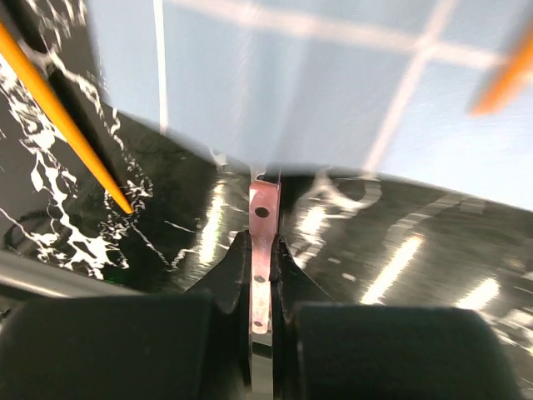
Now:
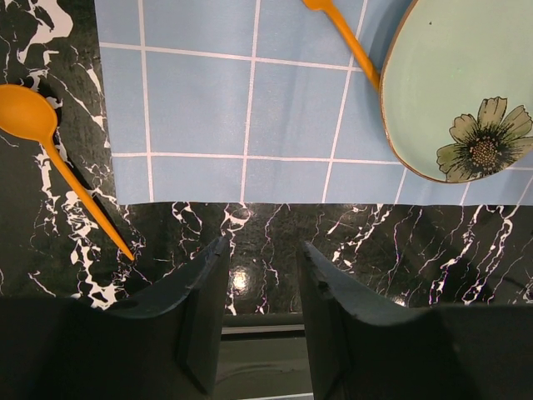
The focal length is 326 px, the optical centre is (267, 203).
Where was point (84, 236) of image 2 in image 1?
[46, 149]
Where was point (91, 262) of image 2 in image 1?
[64, 195]
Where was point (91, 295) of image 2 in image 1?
[71, 242]
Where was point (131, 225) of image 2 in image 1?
[125, 151]
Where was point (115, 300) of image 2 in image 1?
[107, 260]
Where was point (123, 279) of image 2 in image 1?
[117, 236]
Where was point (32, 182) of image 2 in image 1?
out of view
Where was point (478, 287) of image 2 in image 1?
out of view
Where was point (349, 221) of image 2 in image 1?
out of view
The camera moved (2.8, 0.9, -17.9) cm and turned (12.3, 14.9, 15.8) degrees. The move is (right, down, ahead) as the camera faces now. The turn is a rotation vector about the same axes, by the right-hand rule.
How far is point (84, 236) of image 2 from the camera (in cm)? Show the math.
In image 1: (46, 149)
Lens distortion: small
With the camera's turn undone = (46, 149) rotated by (-12.3, -14.9, -15.8) degrees = (-109, 307)
Disparity in x = -109 - 84 = -193 px
Pixels from centre = -109 - 267 = -376 px
Depth = (focal length * move right - pixels from centre * move ahead) / disparity = (326 * 2.8 - (-376) * (-17.9)) / (-193) = (912.8 - 6730.4) / (-193) = -5817.6 / (-193) = 30.1 cm
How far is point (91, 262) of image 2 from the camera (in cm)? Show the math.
In image 1: (64, 195)
Lens distortion: small
With the camera's turn undone = (64, 195) rotated by (-12.3, -14.9, -15.8) degrees = (-74, 359)
Disparity in x = -74 - 91 = -165 px
Pixels from centre = -74 - 267 = -341 px
Depth = (focal length * move right - pixels from centre * move ahead) / disparity = (326 * 2.8 - (-341) * (-17.9)) / (-165) = (912.8 - 6103.9) / (-165) = -5191.1 / (-165) = 31.5 cm
